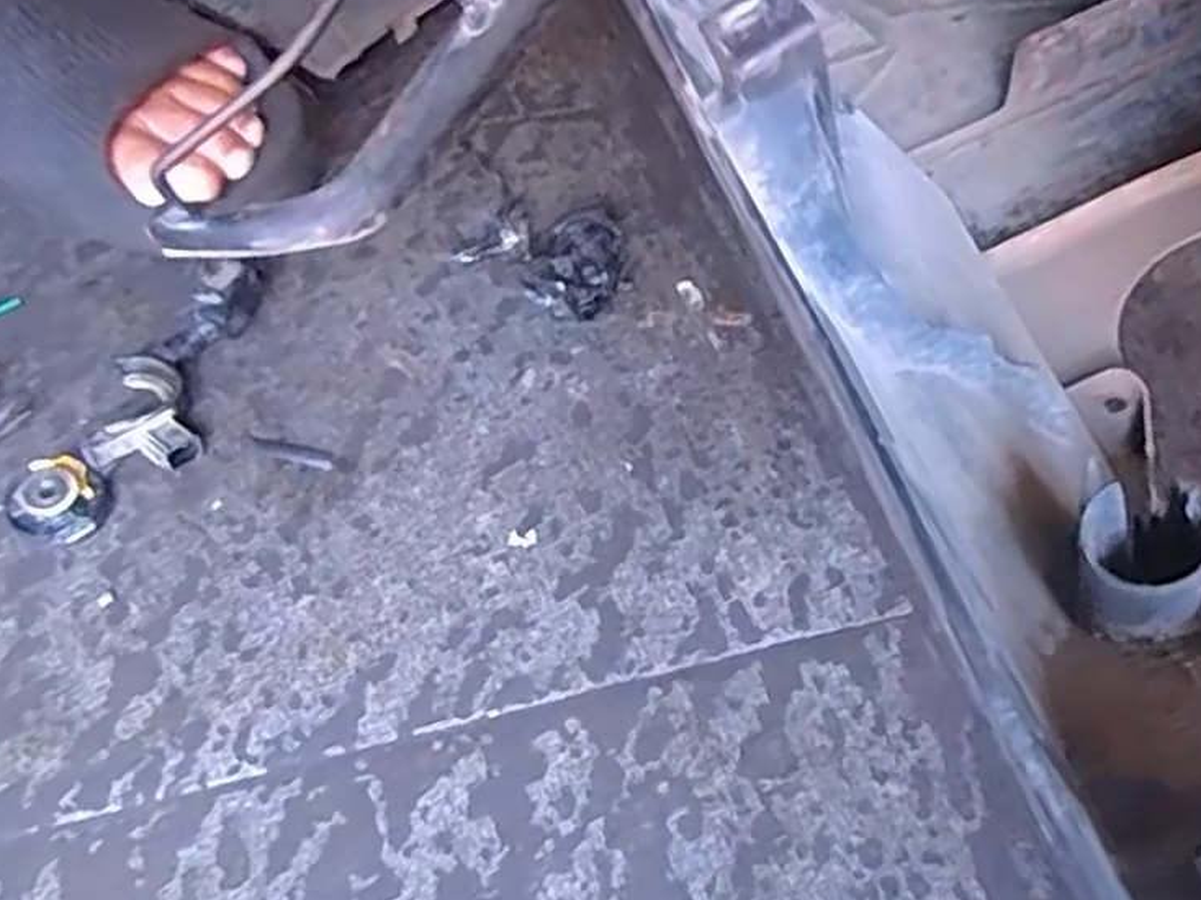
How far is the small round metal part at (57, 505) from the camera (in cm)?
33.6
